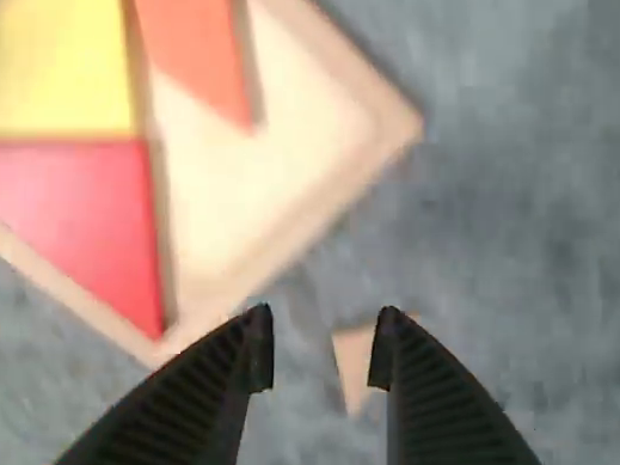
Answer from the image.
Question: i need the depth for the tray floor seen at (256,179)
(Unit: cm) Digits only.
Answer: 17

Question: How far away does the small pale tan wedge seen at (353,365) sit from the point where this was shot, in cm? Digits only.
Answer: 19

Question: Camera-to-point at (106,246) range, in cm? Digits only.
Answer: 17

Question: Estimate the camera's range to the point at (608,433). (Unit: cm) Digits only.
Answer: 20

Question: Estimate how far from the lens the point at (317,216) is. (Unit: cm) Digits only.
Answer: 17

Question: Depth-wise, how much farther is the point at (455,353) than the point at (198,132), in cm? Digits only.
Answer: 3

